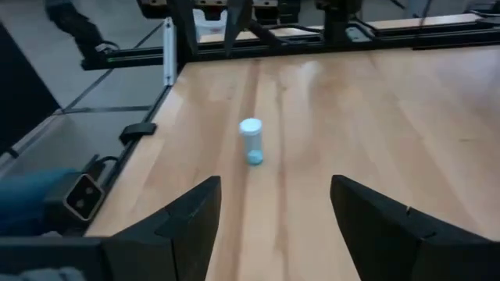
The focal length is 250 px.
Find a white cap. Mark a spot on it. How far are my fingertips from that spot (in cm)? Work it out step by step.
Where the fingertips would meet: pixel (275, 185), depth ~ 10.9 cm
White cap: pixel (251, 125), depth ~ 31.0 cm
Ahead = object depth - fingertip depth = 31.0 - 10.9 = 20.1 cm
Right of the fingertips ~ -1.0 cm
Down from the fingertips ~ -3.9 cm
Straight-line distance = sqrt(ahead**2 + right**2 + down**2) = sqrt(20.1**2 + (-1.0)**2 + (-3.9)**2) = 20.5 cm
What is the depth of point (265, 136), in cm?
38.5
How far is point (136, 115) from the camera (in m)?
2.061
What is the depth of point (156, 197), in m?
0.320
